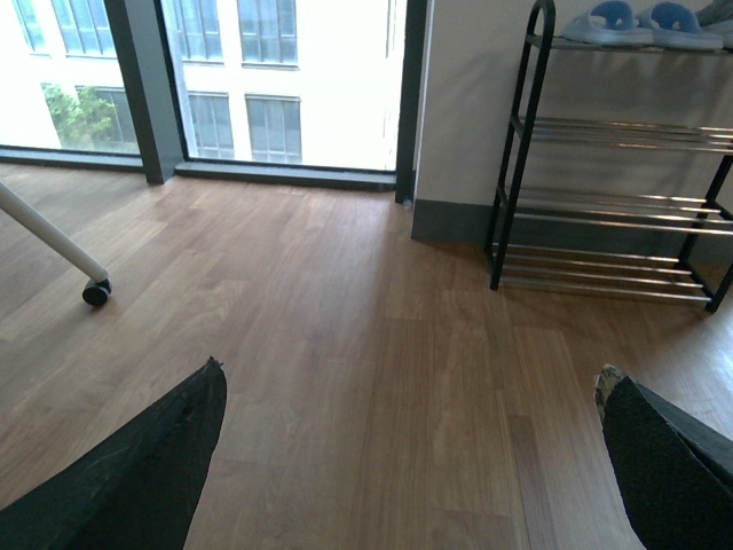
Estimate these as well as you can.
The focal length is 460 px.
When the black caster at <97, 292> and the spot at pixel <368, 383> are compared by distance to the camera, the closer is the spot at pixel <368, 383>.
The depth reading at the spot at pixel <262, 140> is 1597 millimetres.
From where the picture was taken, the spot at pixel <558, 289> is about 1028 millimetres away.
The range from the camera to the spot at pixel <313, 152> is 1593 millimetres.
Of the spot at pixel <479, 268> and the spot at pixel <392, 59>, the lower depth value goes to the spot at pixel <479, 268>.
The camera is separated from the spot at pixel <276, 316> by 926 millimetres.
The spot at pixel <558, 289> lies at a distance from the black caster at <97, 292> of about 999 millimetres.
